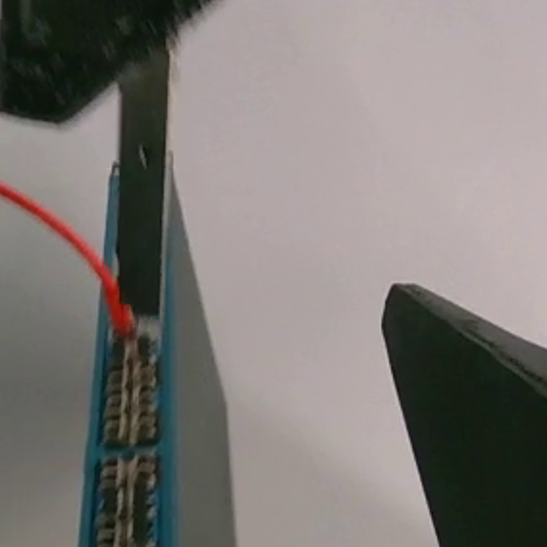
In terms of distance to the camera, between the port at (x=133, y=386) and the small metal bracket at (x=147, y=87) the larger belongs to the port.
To fit around the port at (x=133, y=386), the fingers should spread 28 millimeters.
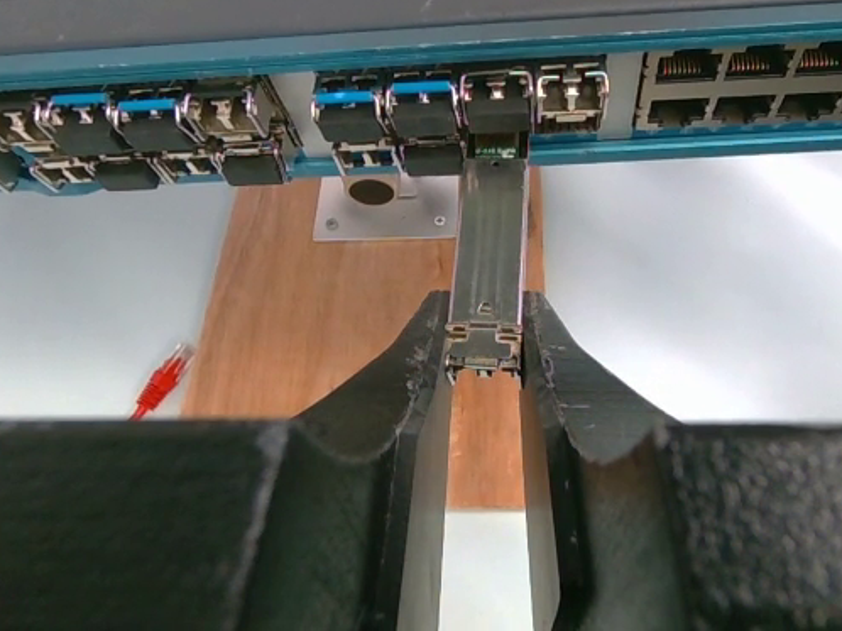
To fit around the small metal bracket at (x=482, y=342), the fingers should spread 13 millimeters.
